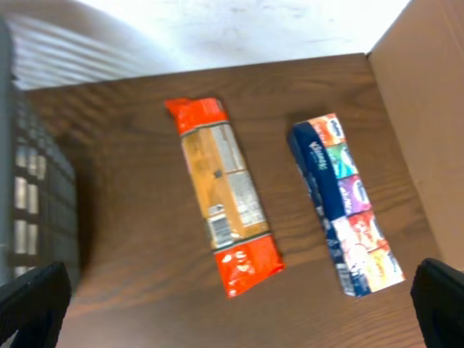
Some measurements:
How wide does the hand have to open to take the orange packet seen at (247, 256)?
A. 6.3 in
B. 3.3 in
B
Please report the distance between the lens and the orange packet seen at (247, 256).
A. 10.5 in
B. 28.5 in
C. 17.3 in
C
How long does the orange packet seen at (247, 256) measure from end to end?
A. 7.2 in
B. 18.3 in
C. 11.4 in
C
